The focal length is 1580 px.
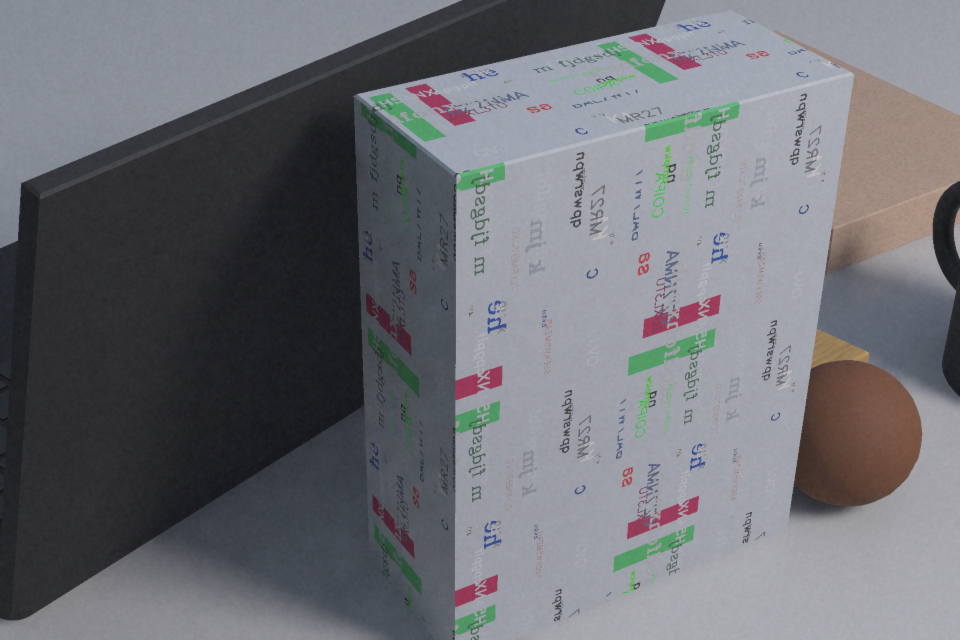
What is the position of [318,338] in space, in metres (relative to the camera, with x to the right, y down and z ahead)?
(-0.061, 0.007, 0.603)

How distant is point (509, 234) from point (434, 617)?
0.156 meters

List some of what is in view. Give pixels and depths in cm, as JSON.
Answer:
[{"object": "ball", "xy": [856, 434], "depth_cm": 58.8}, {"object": "box", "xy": [589, 314], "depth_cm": 50.0}]

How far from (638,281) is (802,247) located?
0.069 metres

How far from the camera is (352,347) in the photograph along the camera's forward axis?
2.072ft

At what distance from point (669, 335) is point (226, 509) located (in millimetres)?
199

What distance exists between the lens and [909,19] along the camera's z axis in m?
1.060

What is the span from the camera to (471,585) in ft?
1.744

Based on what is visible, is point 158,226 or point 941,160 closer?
point 158,226

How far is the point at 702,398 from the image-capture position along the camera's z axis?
548 mm

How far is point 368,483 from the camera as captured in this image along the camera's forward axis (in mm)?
573

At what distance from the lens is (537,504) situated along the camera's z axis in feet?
1.738

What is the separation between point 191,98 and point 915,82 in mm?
440

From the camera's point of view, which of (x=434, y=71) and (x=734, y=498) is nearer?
(x=434, y=71)

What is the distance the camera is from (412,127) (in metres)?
0.472

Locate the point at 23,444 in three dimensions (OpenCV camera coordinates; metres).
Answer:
(-0.142, 0.039, 0.493)

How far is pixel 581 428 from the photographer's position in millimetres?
523

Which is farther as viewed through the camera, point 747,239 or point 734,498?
point 734,498
